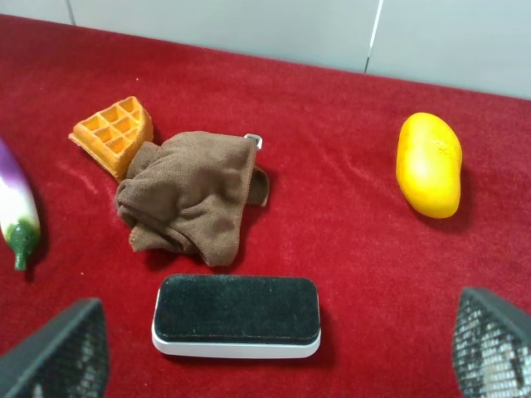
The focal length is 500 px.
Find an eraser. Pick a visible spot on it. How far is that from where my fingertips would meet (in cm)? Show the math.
Where the fingertips would meet: at (282, 330), depth ≈ 12.0 cm
Eraser: at (237, 314), depth ≈ 34.5 cm
Ahead = object depth - fingertip depth = 34.5 - 12.0 = 22.5 cm
Right of the fingertips ≈ -2.2 cm
Down from the fingertips ≈ 4.7 cm
Total distance = √(ahead² + right² + down²) = √(22.5² + (-2.2)² + 4.7²) = 23.1 cm
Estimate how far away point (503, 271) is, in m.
0.428
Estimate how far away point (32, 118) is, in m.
0.534
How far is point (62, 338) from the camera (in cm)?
9.5
